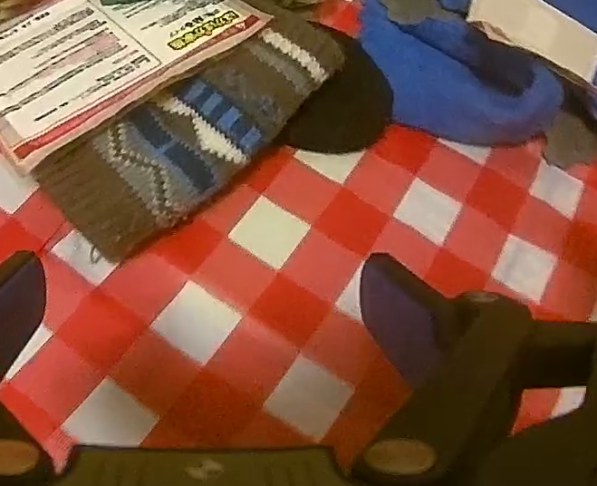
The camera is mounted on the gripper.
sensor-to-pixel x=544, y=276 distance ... 31.4 cm
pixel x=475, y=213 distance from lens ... 32.5 cm
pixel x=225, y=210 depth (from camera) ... 30.3 cm
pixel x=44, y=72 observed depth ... 29.2 cm
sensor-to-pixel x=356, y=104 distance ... 32.6 cm
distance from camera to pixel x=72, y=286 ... 27.3 cm
